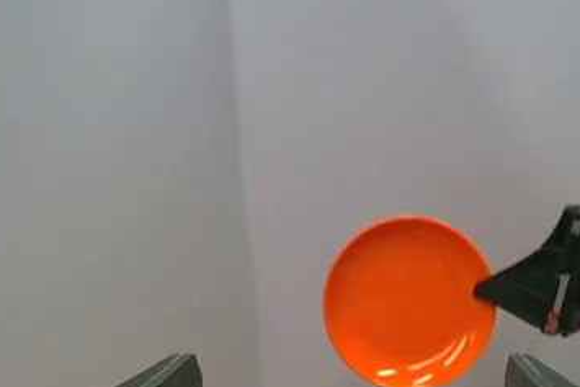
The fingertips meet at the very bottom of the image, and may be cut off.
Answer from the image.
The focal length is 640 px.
The approach-axis offset between the TCP and the orange plate located at (409, 302) is 0.270 metres.
The TCP must translate sideways to align with the orange plate located at (409, 302), by 0.035 metres to the right.
